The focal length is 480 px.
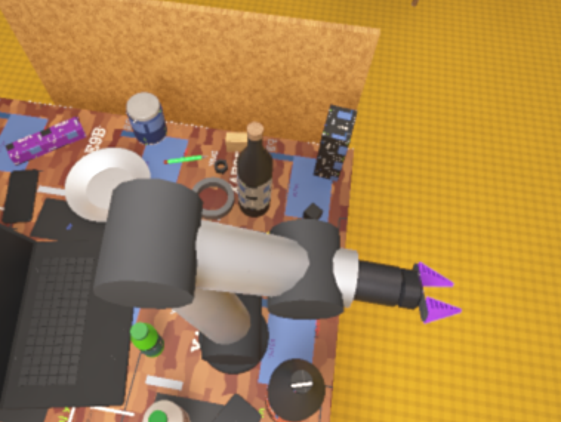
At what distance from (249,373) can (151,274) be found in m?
0.56

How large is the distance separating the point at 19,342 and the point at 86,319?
13.6cm

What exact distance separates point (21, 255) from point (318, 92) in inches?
34.17

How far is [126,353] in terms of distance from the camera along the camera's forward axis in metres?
0.97

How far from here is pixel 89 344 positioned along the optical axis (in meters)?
0.97

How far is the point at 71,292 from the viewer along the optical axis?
1016mm

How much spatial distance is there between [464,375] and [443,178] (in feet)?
2.44

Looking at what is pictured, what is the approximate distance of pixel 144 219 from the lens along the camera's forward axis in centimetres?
50.8

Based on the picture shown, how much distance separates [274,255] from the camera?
2.050 feet

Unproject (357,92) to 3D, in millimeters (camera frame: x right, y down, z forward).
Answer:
(214, -331, 1342)

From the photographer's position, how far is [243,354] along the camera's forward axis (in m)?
0.85

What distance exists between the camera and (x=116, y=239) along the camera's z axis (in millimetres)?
504

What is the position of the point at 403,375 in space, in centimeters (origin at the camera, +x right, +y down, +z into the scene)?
(39.8, 53.4, 160.6)

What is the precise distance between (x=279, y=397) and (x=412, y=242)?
3.971 ft

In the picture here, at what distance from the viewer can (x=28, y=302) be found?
3.285 feet

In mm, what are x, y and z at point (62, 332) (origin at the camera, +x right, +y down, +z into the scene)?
(-448, 249, 978)

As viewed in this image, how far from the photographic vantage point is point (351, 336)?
5.416 ft

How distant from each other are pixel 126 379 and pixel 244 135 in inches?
23.94
